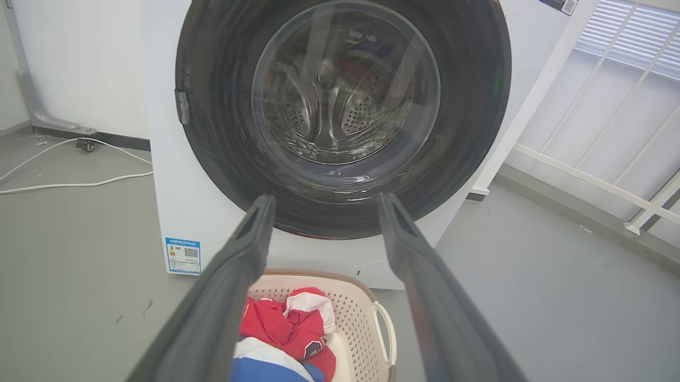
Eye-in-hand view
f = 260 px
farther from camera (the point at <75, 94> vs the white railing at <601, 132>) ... white railing at <601, 132>
